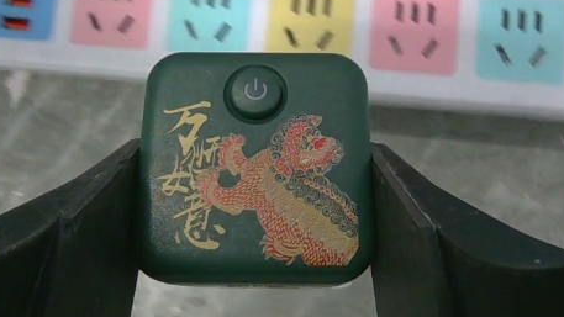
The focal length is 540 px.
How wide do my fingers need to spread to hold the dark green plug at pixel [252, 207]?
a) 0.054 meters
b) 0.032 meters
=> a
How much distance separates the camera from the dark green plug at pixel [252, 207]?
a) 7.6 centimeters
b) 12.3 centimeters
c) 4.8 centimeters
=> b
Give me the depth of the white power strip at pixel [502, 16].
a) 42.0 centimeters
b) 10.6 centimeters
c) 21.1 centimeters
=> c
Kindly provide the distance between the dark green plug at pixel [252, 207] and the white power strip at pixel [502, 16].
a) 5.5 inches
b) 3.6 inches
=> a
